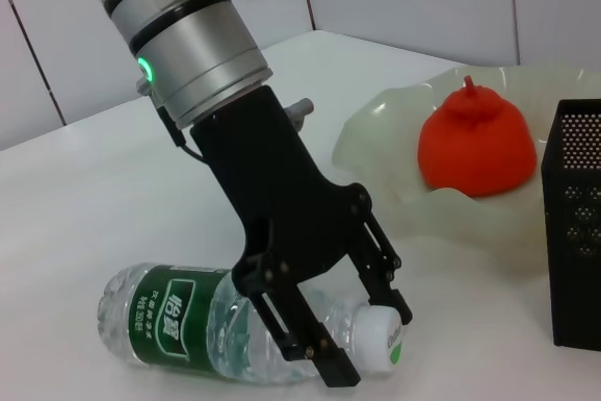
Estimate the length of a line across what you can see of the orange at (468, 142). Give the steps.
True size ≈ 8.1 cm
Edges: (434, 111), (516, 186)
Size in the image = √((516 − 434)² + (186 − 111)²) = 111 px
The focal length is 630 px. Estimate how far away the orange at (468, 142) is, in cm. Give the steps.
Depth = focal length × true size / size in the image = 630 × 8.1 / 111 = 46.0 cm
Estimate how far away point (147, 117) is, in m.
0.834
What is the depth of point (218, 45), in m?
0.291
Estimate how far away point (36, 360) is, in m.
0.442
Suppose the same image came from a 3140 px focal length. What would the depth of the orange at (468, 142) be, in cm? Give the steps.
Depth = focal length × true size / size in the image = 3140 × 8.1 / 111 = 229.1 cm
